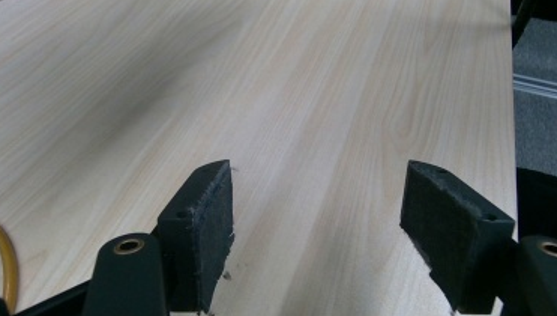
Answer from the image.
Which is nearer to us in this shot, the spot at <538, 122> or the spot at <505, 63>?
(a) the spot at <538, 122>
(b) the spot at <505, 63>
(b)
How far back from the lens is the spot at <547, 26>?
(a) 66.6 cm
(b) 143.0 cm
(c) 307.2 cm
(b)
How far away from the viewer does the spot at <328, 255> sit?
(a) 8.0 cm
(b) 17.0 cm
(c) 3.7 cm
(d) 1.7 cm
(b)
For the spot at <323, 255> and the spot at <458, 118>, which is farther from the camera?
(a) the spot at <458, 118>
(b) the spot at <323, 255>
(a)
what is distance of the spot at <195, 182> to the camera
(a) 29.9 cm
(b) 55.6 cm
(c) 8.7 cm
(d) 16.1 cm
(c)
